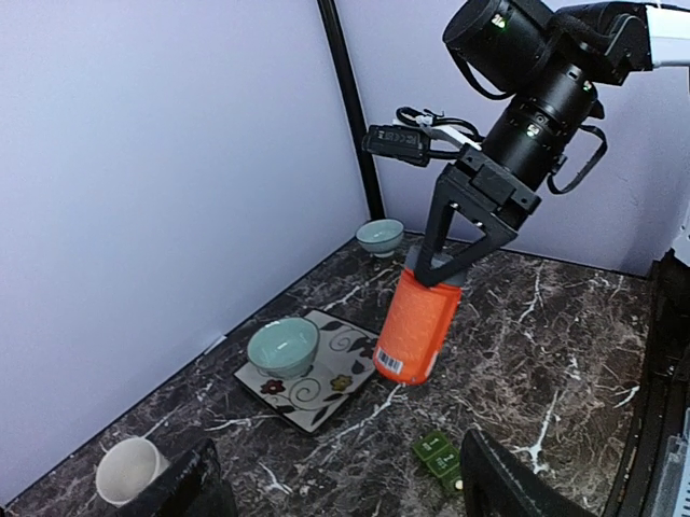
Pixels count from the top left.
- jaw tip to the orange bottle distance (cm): 18.2
